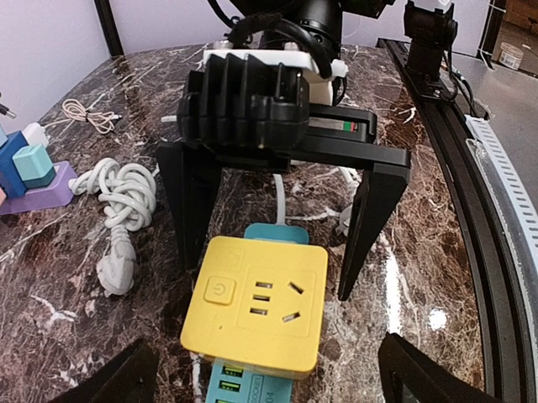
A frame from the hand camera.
Wiping the photo from its left edge toward its right edge, which gets reached sooner, the purple power strip at pixel (56, 195) or the teal power strip at pixel (232, 385)?
Answer:
The purple power strip
If you packed items into a bag while scanning the picture left to right, would the teal power strip at pixel (232, 385) go in after the teal socket block at pixel (32, 161)?
Answer:
Yes
If the camera's near clipping plane were pushed steadily outward, which of the teal socket block at pixel (32, 161) or the teal power strip at pixel (232, 385) would get clipped first?
Answer:
The teal power strip
Flicking between left and right images of a stereo camera here, which would appear to jump more: the teal power strip at pixel (232, 385) or the teal socket block at pixel (32, 161)?
Answer:
The teal power strip
Would lifting the teal socket block at pixel (32, 161) straight up in the picture leave it on the left side of the image?
Answer:
Yes
For the slowest grab of the purple power strip at pixel (56, 195), should the gripper parked at the left or right edge of the picture be used?
Answer:
Right
